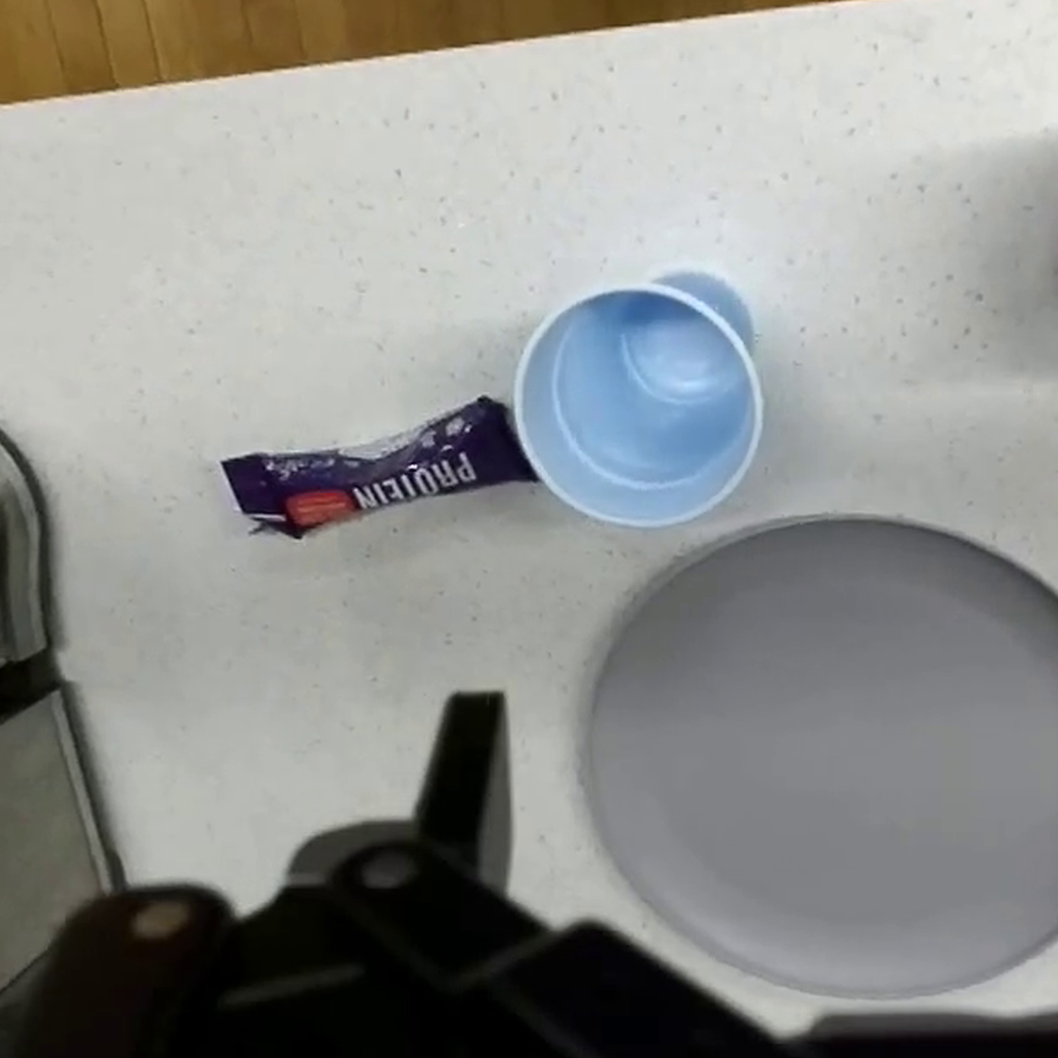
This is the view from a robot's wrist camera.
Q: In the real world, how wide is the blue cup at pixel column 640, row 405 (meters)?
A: 0.094 m
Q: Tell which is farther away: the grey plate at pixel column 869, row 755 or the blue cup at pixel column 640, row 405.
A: The grey plate
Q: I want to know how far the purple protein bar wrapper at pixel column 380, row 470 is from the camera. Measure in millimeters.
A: 598 mm
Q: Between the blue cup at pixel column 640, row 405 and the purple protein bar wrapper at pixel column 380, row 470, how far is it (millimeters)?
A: 136 mm
